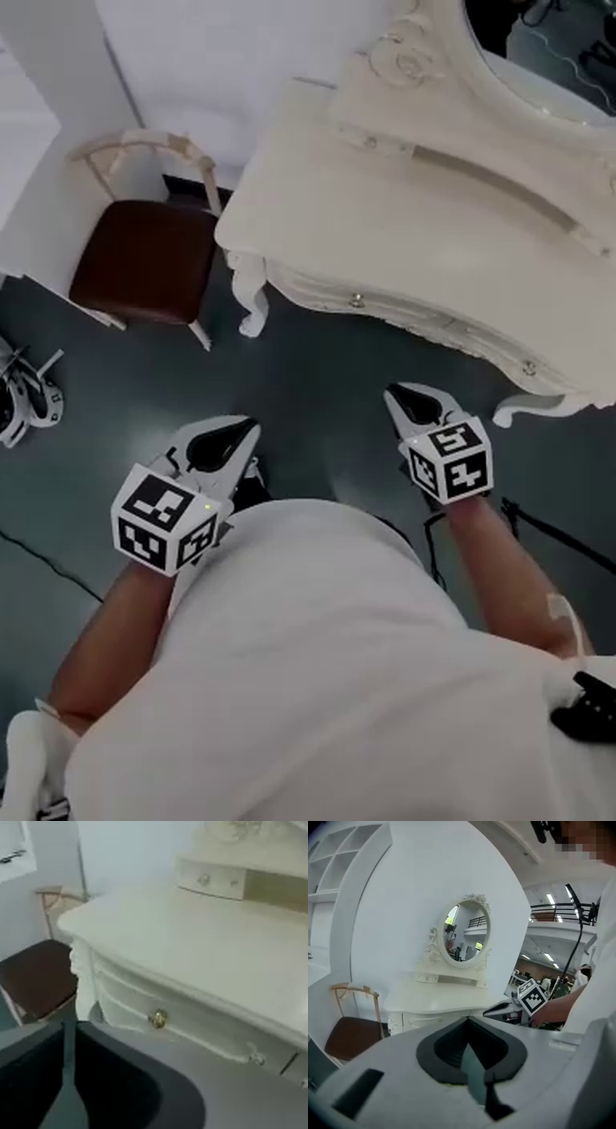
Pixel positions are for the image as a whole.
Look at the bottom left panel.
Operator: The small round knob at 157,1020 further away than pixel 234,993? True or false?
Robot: true
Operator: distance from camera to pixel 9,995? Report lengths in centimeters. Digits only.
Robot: 80.0
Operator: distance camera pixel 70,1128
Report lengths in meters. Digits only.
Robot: 0.855
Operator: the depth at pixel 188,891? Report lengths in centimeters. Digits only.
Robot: 59.2
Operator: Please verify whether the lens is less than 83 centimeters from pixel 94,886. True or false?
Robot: false
